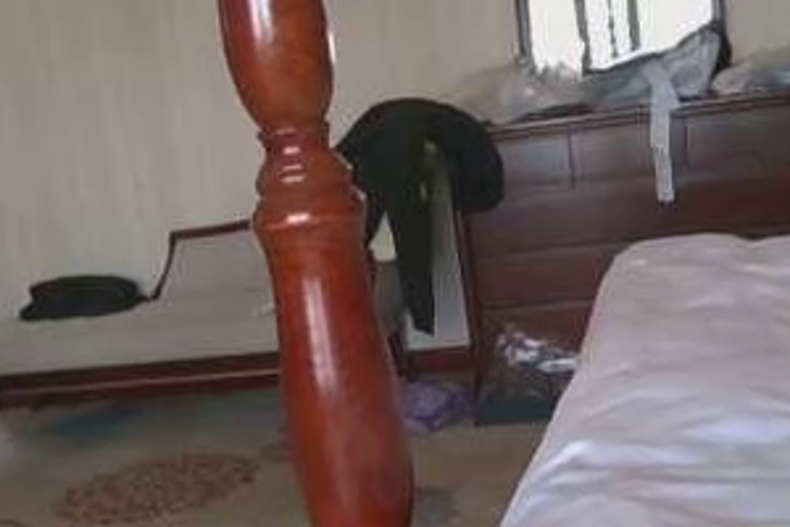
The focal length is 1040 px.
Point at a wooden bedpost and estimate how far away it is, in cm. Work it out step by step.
Position in the image: (338, 378)
Opposite edges: (263, 239), (361, 222)
Span in pixels = sqrt((361 - 263)^2 + (239 - 222)^2) = 99 px
True span: about 7.7 cm
Depth = focal length * true span / span in pixels = 1040 * 7.7 / 99 = 80.9 cm
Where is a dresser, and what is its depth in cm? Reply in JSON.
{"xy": [535, 254], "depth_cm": 337.1}
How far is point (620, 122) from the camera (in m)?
3.214
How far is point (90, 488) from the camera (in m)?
3.038
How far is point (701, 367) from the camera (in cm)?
95.8
